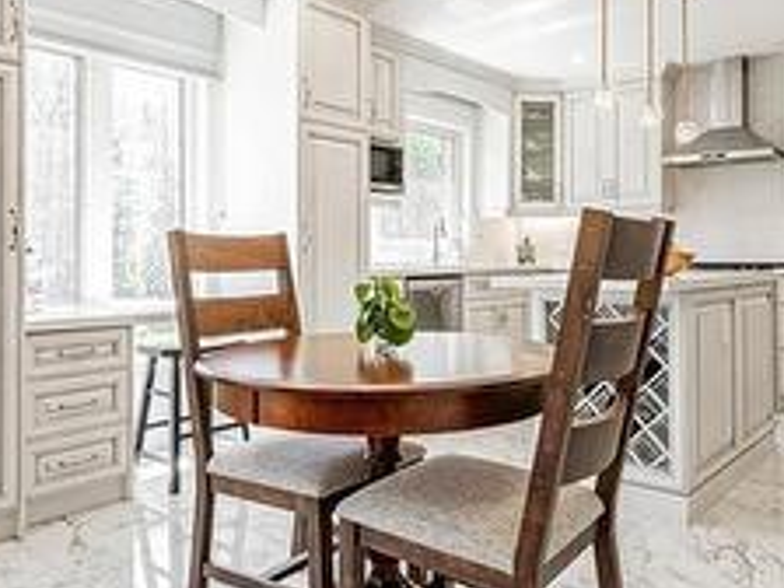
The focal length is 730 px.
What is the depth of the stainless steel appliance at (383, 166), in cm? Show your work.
Endpoints: (386, 141), (386, 193)
True span ~ 34.8 cm
Apparent span = 193 - 141 = 52 px
Depth = focal length * true span / apparent span = 730 * 34.8 / 52 = 488.5 cm
